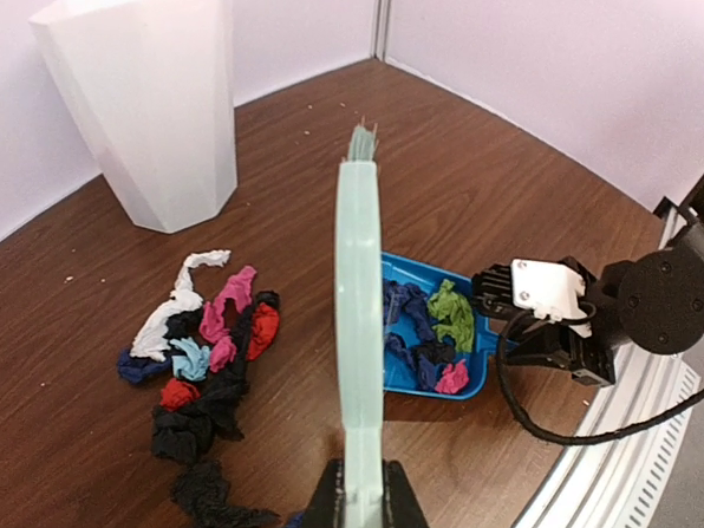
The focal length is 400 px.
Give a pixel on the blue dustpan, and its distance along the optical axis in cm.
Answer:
[477,366], 33.7 cm

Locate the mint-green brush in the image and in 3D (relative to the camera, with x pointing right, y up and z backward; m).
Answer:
(358, 331), at (0.001, -0.014, -0.085)

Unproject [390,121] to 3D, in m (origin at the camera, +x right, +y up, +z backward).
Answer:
(0.065, 0.244, -0.648)

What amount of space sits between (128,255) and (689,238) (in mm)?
533

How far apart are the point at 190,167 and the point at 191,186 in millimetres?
29

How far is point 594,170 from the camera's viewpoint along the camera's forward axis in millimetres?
652

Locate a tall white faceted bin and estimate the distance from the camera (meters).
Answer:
(150,95), 0.304 meters

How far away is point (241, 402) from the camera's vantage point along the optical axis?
34.0cm

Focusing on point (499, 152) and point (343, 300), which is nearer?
point (343, 300)

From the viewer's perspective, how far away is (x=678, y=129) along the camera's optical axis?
48.4 centimetres

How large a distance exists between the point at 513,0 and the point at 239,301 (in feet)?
2.266

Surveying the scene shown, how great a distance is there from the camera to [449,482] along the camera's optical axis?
30.1 cm

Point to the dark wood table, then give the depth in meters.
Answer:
(468, 189), 0.542 meters

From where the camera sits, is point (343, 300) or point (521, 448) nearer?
point (343, 300)

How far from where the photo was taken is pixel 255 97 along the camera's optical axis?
69.1 cm

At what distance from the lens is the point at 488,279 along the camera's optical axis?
0.267 metres

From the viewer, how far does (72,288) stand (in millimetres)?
405

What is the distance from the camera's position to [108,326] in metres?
0.378

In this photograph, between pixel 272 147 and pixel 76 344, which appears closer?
pixel 76 344

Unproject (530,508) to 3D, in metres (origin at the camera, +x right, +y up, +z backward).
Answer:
(0.158, -0.216, -0.282)

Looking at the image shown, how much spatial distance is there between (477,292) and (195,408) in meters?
0.249
